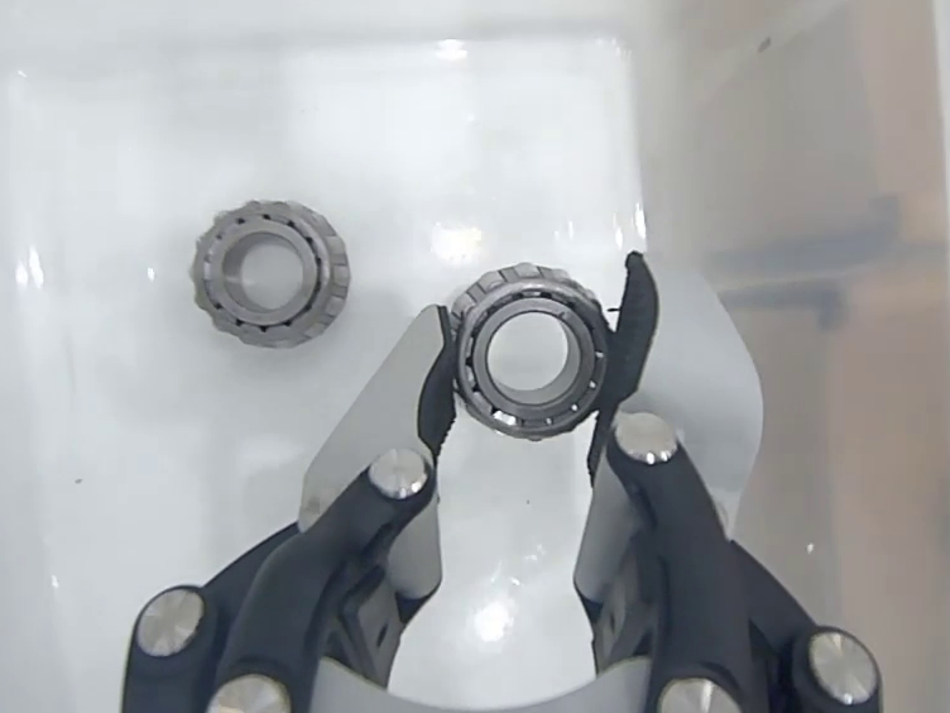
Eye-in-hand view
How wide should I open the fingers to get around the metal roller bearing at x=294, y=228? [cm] 3.7 cm
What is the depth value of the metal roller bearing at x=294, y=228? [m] 0.148 m
